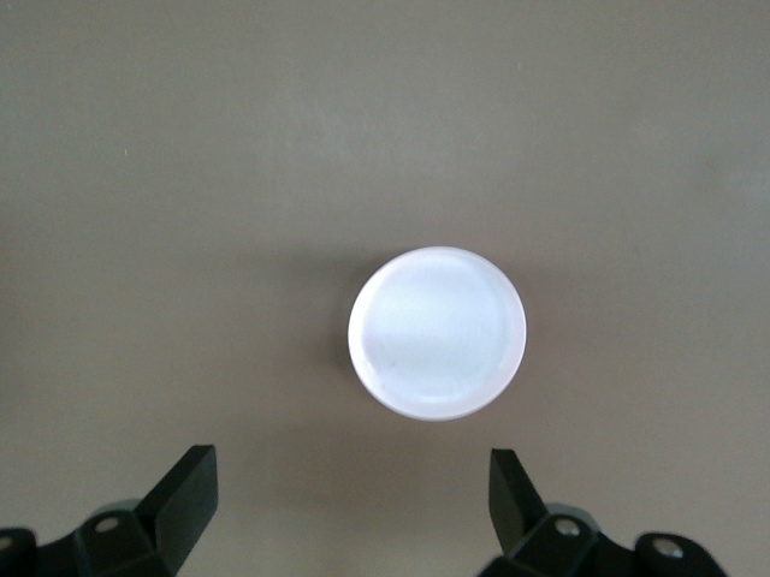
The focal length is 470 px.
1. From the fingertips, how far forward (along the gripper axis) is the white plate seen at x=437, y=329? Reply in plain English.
The axial distance from the jaws to the white plate seen at x=437, y=329 is 0.339 m.
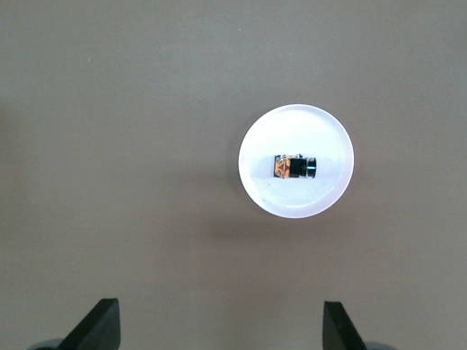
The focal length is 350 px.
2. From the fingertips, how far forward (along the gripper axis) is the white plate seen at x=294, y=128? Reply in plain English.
The axial distance from the jaws to the white plate seen at x=294, y=128 is 0.416 m.
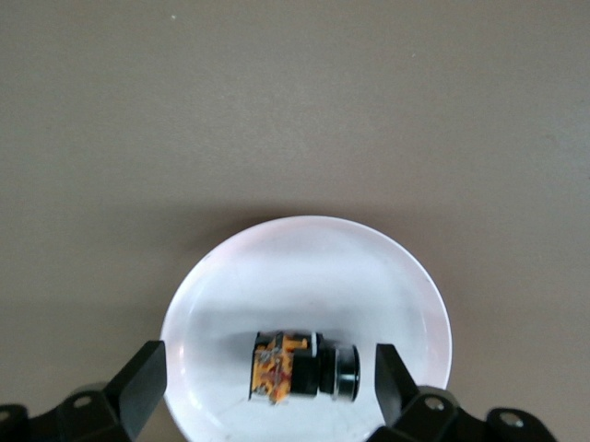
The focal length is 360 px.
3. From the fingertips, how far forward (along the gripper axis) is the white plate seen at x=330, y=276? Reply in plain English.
The axial distance from the jaws to the white plate seen at x=330, y=276 is 0.076 m.
